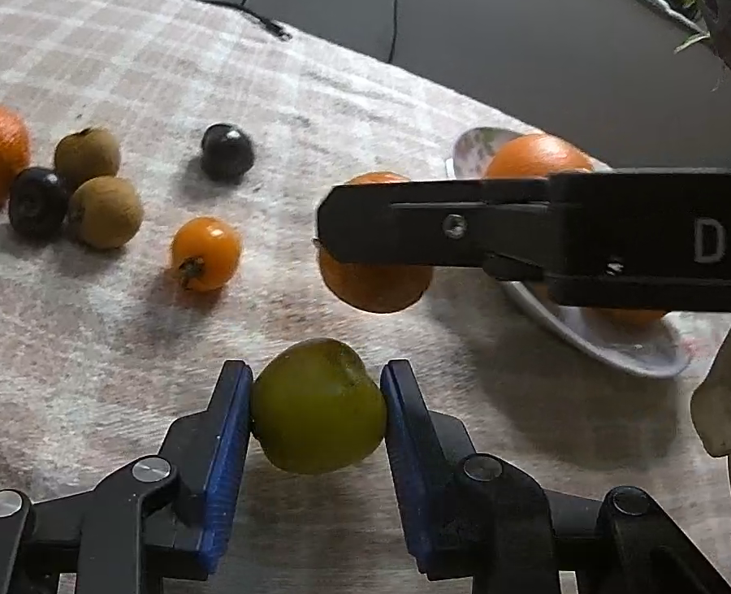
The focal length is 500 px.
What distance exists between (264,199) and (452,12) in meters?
0.511

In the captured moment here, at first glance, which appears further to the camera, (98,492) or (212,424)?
(212,424)

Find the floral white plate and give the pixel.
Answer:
(612,349)

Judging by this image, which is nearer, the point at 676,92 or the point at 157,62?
the point at 157,62

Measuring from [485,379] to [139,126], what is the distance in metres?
0.187

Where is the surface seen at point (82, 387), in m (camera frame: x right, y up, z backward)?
(-0.079, -0.027, -0.124)

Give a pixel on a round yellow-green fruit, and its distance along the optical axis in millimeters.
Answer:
(317,407), 107 millimeters

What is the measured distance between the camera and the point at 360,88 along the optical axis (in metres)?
0.319

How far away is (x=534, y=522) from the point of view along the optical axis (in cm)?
7.0

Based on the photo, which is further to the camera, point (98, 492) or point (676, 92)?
point (676, 92)

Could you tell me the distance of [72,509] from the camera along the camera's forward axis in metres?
0.068

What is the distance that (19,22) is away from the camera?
0.698 ft

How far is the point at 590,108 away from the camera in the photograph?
0.694 meters

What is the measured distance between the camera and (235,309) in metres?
0.166

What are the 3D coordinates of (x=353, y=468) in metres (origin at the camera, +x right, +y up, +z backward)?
(-0.003, -0.052, -0.146)

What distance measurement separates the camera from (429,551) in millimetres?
72

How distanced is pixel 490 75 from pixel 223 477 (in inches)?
27.22

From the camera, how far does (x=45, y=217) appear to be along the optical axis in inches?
5.53

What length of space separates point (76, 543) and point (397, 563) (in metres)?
0.096
